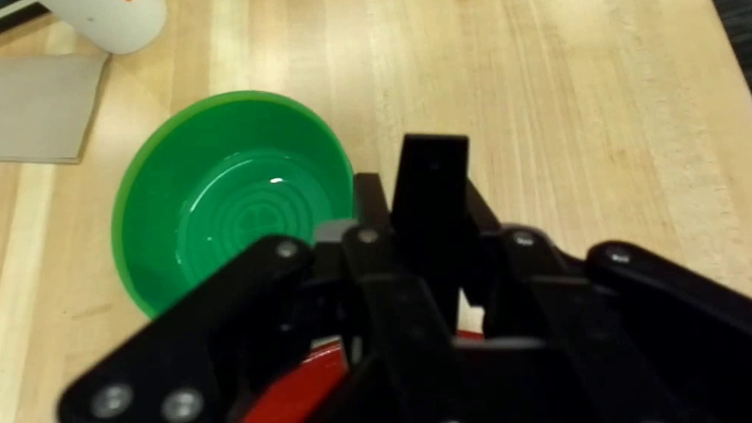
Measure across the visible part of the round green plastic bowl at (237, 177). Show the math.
True size ≈ 12.1 cm
Edges: (113, 239), (334, 134)
Apparent size = √((334 - 113)² + (239 - 134)²) = 245 px
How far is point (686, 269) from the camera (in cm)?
11.6
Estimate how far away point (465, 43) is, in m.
0.33
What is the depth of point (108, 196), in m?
0.35
